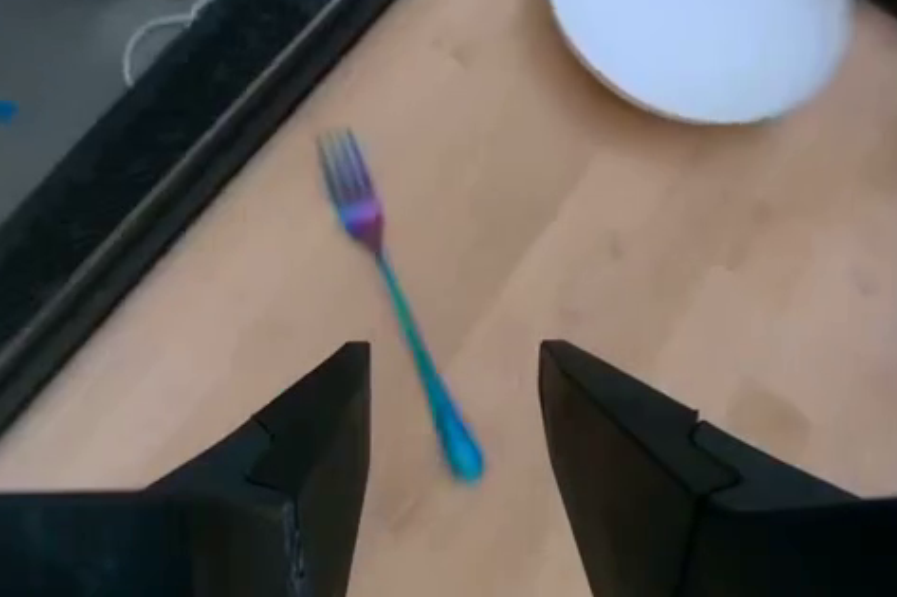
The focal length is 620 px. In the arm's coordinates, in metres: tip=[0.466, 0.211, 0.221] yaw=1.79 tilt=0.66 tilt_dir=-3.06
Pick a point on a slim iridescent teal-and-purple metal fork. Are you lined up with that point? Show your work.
Slim iridescent teal-and-purple metal fork: at (446, 427)
Going straight down, the gripper lands at: (389, 428)
Offset right in the picture ~ 0.029 m
Offset up in the picture ~ 0.001 m
Picture right, in the arm's axes = (cos(yaw), sin(yaw)) = (cos(1.79), sin(1.79)) = (-0.217, 0.976)
Picture up, in the arm's axes = (-sin(yaw), cos(yaw)) = (-0.976, -0.217)
Move = offset right * picture right + offset up * picture up = 0.029 * (-0.217, 0.976) + 0.001 * (-0.976, -0.217) = (-0.007, 0.028) m
Goal = tip + move = (0.466, 0.211) + (-0.007, 0.028) = (0.459, 0.239) m
Distance to move = sqrt((-0.007)**2 + 0.028**2) = 0.029 m
Lined up (within 0.02 m)? 0.029 >= 0.02, so no
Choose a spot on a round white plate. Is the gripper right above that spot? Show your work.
Round white plate: at (700, 8)
Going straight down, the gripper lands at: (389, 428)
Offset right in the picture ~ 0.199 m
Offset up in the picture ~ 0.263 m
Picture right, in the arm's axes = (cos(yaw), sin(yaw)) = (cos(1.79), sin(1.79)) = (-0.217, 0.976)
Picture up, in the arm's axes = (-sin(yaw), cos(yaw)) = (-0.976, -0.217)
Move = offset right * picture right + offset up * picture up = 0.199 * (-0.217, 0.976) + 0.263 * (-0.976, -0.217) = (-0.300, 0.137) m
Goal = tip + move = (0.466, 0.211) + (-0.300, 0.137) = (0.166, 0.348) m
Distance to move = sqrt((-0.300)**2 + 0.137**2) = 0.330 m
Lined up (within 0.02 m)? 0.330 >= 0.02, so no
